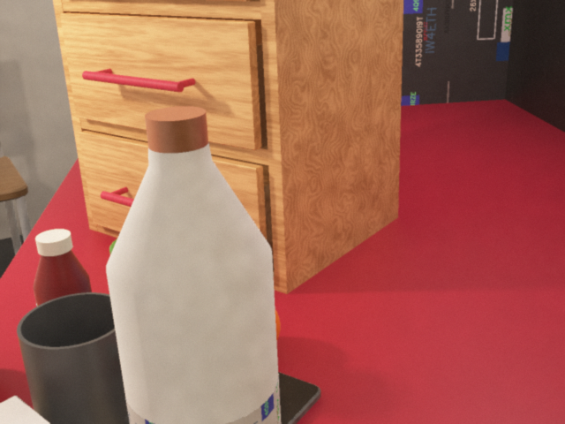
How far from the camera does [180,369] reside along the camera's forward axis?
33.8cm

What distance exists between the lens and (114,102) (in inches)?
33.84

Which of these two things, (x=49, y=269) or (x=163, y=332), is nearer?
(x=163, y=332)

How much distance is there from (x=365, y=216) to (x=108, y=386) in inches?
18.84

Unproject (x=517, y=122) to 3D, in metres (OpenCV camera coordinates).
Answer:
(0.507, -0.193, 1.460)

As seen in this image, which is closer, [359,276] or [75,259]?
[75,259]

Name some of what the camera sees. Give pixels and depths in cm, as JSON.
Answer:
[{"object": "bottle", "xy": [192, 289], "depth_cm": 32.3}]

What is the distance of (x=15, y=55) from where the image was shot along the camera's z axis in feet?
8.697

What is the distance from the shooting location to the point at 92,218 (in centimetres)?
99.5

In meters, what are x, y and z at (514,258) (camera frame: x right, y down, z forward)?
(0.294, 0.059, 0.861)

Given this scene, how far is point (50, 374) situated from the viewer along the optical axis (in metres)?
0.516

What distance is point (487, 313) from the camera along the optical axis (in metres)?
0.741

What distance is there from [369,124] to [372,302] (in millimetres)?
240

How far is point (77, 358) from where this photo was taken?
512 millimetres

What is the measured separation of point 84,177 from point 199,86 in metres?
0.301

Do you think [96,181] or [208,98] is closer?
[208,98]

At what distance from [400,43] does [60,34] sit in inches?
17.77

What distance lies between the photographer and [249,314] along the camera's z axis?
0.342 metres
